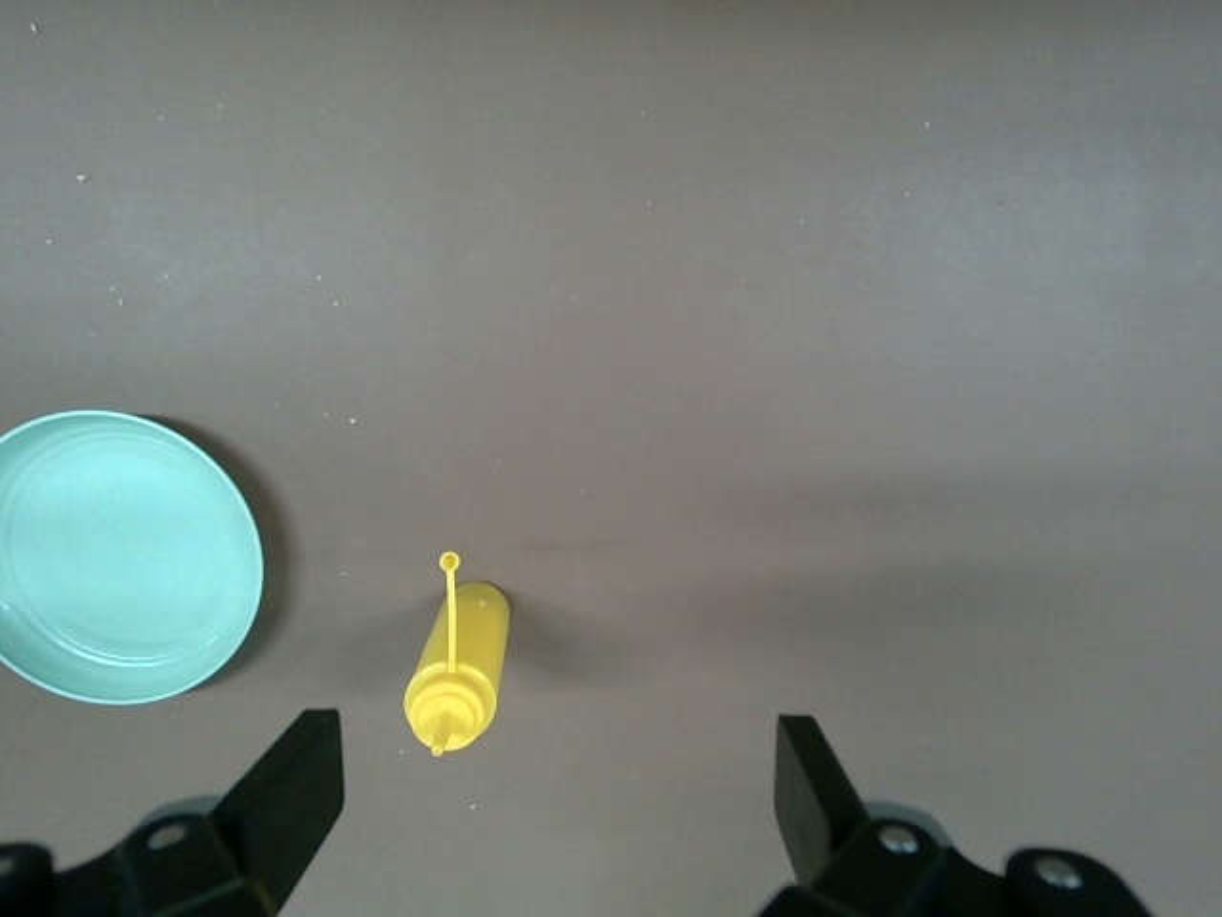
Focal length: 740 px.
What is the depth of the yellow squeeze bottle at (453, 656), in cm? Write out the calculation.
Real size ≈ 4.3 cm
Edge pixels: (424, 649), (500, 668)
Apparent size = √((500 - 424)² + (668 - 649)²) = 78 px
Distance = focal length · real size / apparent size = 740 · 4.3 / 78 = 40.8 cm
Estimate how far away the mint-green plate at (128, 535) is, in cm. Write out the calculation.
Real size ≈ 19.4 cm
Edge pixels: (131, 415), (131, 702)
Apparent size = 702 - 415 = 287 px
Distance = focal length · real size / apparent size = 740 · 19.4 / 287 = 50.0 cm
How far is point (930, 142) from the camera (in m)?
0.482
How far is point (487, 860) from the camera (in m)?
0.551
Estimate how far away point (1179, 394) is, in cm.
51.7
